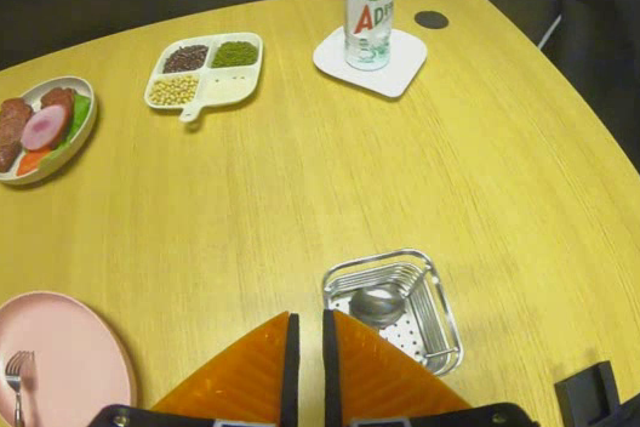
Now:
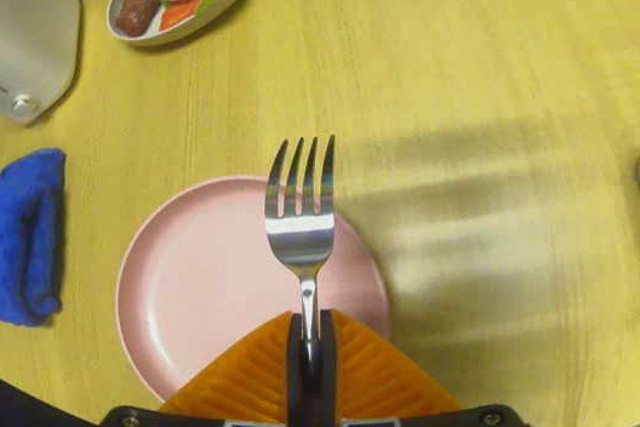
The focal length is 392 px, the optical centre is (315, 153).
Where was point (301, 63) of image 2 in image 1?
[101, 217]
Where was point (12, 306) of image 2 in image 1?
out of view
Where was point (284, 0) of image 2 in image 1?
[102, 161]
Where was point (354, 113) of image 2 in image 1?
[131, 259]
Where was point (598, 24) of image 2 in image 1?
[332, 189]
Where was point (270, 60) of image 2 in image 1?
[83, 211]
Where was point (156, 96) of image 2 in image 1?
[11, 224]
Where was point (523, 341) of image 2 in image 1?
hidden
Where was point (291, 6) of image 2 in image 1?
[105, 167]
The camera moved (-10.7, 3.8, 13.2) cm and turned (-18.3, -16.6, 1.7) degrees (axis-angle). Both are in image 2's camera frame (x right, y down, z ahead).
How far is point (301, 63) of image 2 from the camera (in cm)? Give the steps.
Same point in image 1: (101, 217)
Lens distortion: too large to triangulate
Depth by eye ≈ 31.9 cm
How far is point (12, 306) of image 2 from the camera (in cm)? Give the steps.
Same point in image 1: out of view, so can't triangulate
Depth by eye ≈ 24.7 cm
